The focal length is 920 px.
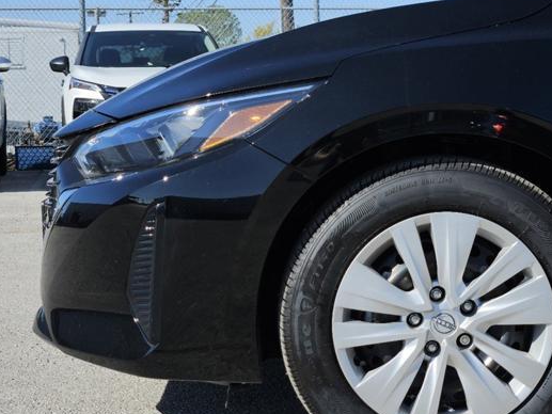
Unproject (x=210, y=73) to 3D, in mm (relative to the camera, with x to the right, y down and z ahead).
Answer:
(-183, -376, 2587)

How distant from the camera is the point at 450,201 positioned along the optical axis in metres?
2.42

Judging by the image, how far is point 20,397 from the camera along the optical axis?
3.27 metres

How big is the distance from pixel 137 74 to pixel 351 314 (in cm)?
760

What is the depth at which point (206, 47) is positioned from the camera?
10.3 metres

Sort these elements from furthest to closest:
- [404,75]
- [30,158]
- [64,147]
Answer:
[30,158], [64,147], [404,75]

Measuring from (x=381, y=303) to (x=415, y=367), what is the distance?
0.65 feet

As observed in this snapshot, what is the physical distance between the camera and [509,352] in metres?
2.43

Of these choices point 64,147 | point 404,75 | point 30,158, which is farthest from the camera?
point 30,158

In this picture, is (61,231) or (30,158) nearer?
(61,231)

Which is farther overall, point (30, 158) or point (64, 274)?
point (30, 158)

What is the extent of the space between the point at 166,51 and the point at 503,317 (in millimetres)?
8254

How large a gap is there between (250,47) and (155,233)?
1.98ft

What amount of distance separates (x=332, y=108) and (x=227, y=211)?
39cm

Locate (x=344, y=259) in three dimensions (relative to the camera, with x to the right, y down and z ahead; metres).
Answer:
(0.18, 0.14, 2.43)

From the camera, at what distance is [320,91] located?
243cm

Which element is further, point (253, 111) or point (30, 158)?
point (30, 158)

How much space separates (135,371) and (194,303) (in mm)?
271

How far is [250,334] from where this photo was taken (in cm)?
250

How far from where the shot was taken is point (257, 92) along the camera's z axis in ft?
8.13

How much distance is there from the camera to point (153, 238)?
2.46 metres

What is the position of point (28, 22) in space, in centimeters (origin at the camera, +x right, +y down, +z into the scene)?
(-454, -337, 1700)

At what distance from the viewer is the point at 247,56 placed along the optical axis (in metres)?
2.59
